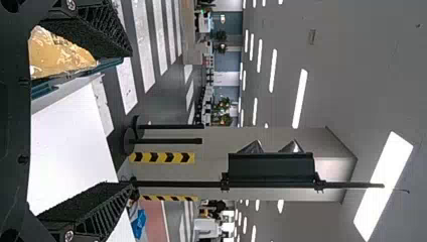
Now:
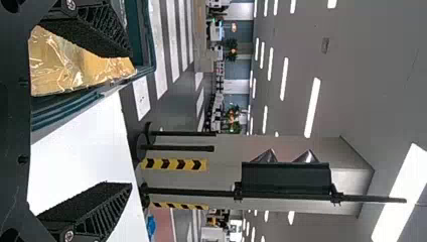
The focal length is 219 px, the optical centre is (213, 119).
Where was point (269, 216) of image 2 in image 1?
[260, 205]
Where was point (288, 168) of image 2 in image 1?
[272, 159]
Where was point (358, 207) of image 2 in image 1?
[341, 193]
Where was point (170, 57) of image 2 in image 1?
[157, 50]
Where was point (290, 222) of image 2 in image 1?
[280, 210]
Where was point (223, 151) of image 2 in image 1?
[211, 143]
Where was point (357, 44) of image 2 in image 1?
[341, 36]
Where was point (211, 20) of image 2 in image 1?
[200, 12]
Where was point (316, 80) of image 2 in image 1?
[303, 71]
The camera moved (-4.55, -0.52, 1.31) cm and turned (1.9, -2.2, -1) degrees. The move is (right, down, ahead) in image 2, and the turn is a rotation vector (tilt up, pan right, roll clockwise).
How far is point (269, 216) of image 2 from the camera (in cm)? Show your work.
Same point in image 1: (260, 205)
Lens distortion: small
With the camera's turn undone = (260, 205) rotated by (-1.9, 2.2, 1) degrees = (268, 215)
Shift in x = 268 - 269 = -1 px, too small to triangulate
Depth by eye: about 705.0 cm
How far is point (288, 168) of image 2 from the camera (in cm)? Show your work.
Same point in image 1: (272, 159)
Lens distortion: small
With the camera's turn undone = (272, 159) rotated by (-1.9, 2.2, 1) degrees = (281, 168)
Shift in x = 281 - 288 = -7 px, too small to triangulate
Depth by eye: about 177.3 cm
